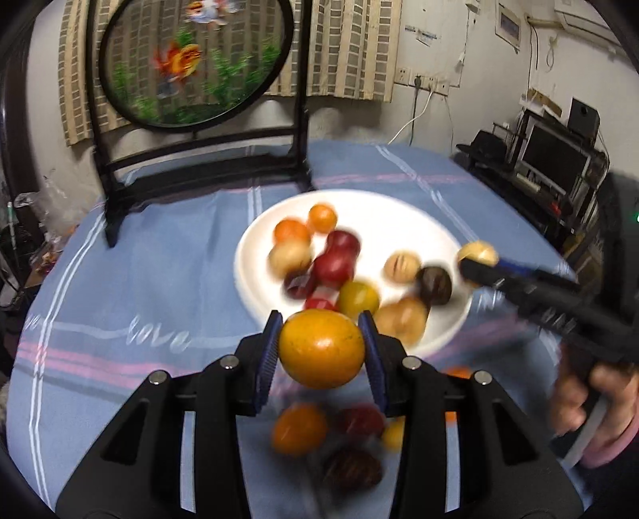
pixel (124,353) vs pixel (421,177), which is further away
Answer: It would be pixel (421,177).
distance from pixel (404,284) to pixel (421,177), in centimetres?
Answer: They're about 30.1 centimetres apart.
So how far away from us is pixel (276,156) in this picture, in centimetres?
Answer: The depth is 38.1 centimetres.
